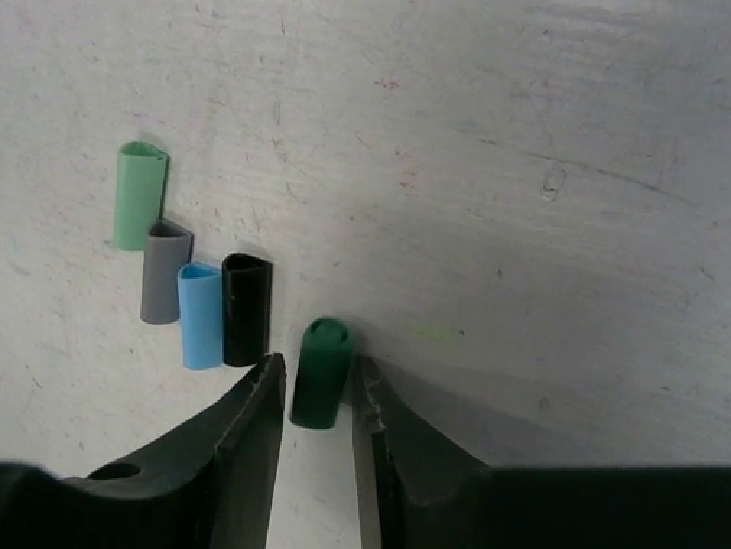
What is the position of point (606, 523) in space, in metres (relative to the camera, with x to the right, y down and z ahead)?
(0.014, 0.014, 0.032)

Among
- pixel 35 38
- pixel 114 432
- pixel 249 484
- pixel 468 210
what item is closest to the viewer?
pixel 249 484

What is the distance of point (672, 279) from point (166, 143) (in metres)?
0.129

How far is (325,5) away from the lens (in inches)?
4.88

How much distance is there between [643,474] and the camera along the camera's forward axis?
1.37 inches

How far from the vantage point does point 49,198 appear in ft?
0.626

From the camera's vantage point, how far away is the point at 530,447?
0.434 ft

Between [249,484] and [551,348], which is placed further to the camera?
[551,348]

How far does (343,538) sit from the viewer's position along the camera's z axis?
173mm

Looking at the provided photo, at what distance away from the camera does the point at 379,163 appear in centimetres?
12.9

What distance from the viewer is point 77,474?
0.245m

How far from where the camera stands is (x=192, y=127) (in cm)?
15.2

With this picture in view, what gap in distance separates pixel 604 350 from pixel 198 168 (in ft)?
0.365

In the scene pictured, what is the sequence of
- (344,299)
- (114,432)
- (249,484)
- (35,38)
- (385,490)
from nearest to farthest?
(385,490) < (249,484) < (344,299) < (35,38) < (114,432)

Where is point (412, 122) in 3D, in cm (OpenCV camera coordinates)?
(1.0, -3.2, 12.3)

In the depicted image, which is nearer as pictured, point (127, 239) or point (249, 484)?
point (249, 484)

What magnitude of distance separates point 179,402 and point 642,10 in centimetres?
16.9

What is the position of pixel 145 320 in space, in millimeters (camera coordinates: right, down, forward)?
(-67, 14, 169)

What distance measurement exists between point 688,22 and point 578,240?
0.040 meters

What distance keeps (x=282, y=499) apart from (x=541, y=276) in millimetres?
115

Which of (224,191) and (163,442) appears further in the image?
(224,191)

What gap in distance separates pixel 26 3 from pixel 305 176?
0.107m

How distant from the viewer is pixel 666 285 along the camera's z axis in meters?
0.109
